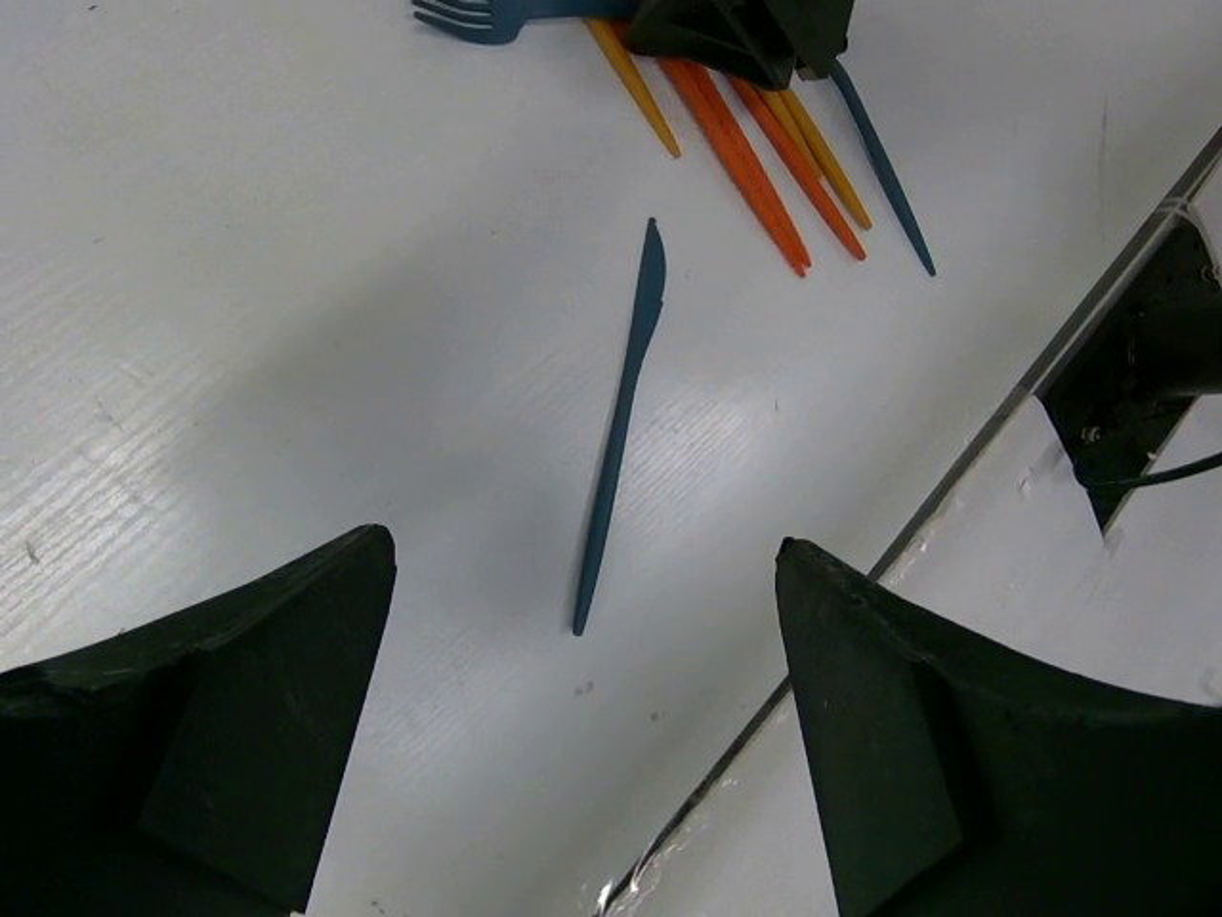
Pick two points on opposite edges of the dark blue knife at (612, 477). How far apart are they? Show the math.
Actual size ≈ 18.1 cm
Opposite edges: (582, 632), (660, 237)
Apparent size = √((660 − 582)² + (632 − 237)²) = 403 px
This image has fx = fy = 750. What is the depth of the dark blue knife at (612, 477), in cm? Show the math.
Distance from the camera = focal length × actual size / apparent size = 750 × 18.1 / 403 = 33.7 cm
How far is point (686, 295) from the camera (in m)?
0.348
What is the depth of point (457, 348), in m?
0.302
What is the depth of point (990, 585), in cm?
44.6
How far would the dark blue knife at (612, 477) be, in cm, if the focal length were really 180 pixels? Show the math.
Distance from the camera = focal length × actual size / apparent size = 180 × 18.1 / 403 = 8.1 cm
